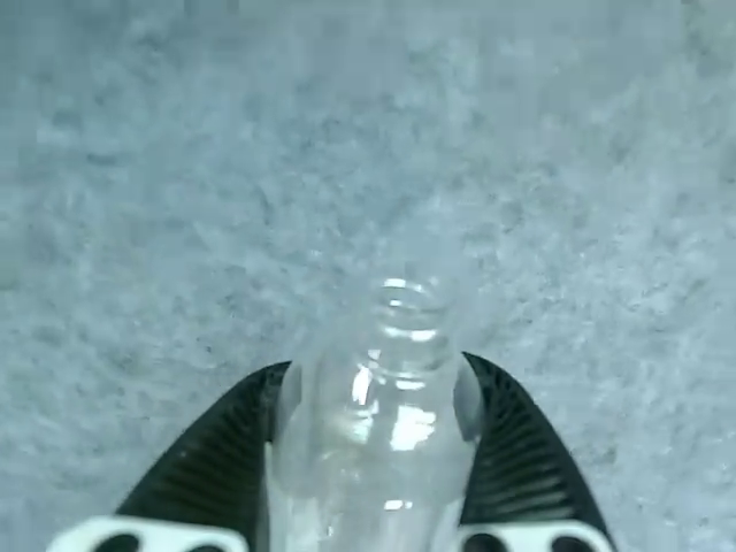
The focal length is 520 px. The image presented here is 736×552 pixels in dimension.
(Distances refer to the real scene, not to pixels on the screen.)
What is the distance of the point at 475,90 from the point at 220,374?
111 mm

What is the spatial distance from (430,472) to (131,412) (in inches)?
3.76

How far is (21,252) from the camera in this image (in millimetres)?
147

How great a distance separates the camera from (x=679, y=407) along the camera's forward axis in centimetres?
16.6

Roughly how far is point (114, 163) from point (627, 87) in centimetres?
13.6

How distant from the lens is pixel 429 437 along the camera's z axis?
14.7 cm

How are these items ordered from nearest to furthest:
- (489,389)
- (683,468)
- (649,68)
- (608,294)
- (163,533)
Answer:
(163,533) → (489,389) → (649,68) → (608,294) → (683,468)

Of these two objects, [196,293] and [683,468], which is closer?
[196,293]

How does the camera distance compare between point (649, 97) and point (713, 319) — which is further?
point (713, 319)

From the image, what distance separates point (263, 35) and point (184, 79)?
0.076 ft

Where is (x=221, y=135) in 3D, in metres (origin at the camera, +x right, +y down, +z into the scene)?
(-0.042, -0.037, 0.136)

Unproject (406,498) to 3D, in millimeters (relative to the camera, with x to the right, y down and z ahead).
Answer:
(8, 66, 154)

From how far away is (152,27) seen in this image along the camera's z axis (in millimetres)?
128

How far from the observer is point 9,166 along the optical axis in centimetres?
13.8

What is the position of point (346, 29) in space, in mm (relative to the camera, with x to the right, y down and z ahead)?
(-9, -61, 129)

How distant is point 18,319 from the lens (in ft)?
0.504

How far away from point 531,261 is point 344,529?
99 mm

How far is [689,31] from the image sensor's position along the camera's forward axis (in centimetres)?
13.0

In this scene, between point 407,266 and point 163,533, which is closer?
point 163,533

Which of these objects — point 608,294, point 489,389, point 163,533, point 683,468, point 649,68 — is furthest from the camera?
point 683,468

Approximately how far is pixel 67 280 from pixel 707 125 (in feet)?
0.595

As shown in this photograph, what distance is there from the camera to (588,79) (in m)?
0.133

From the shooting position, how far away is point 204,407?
16.4 cm
